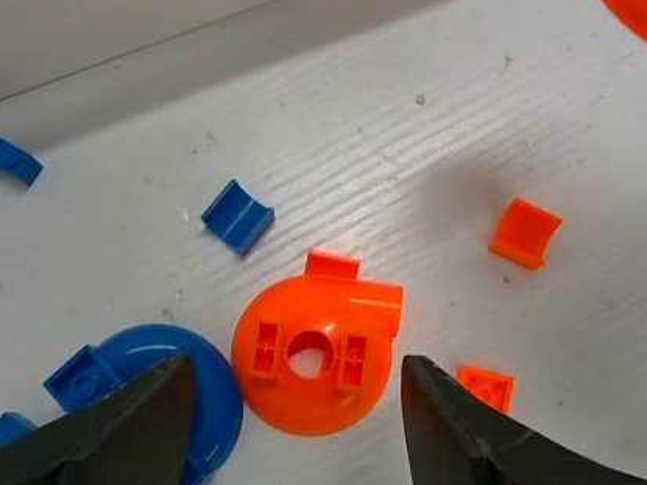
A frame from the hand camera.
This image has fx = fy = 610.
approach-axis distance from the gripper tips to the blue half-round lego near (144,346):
1.5 centimetres
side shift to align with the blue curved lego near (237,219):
left 2.2 centimetres
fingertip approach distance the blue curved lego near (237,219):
5.3 centimetres
